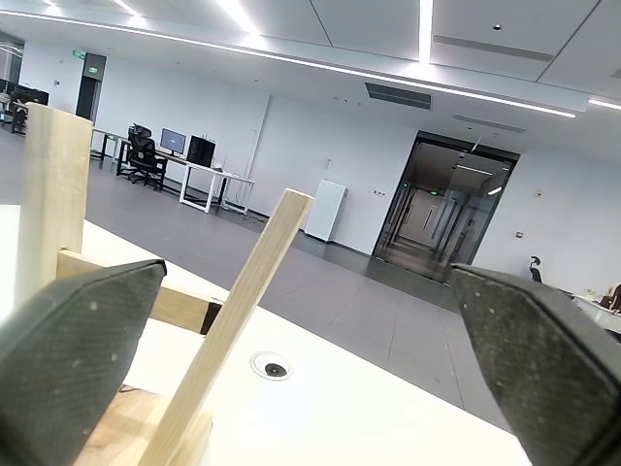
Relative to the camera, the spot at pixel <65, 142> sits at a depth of 18.3 centimetres.
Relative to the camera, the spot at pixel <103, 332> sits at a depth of 6.5 centimetres.
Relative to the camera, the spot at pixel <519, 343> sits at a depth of 6.4 centimetres.
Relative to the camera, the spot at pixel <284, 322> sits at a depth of 51.6 centimetres.
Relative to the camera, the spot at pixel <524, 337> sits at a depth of 6.3 centimetres.
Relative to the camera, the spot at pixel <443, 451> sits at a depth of 33.9 centimetres.
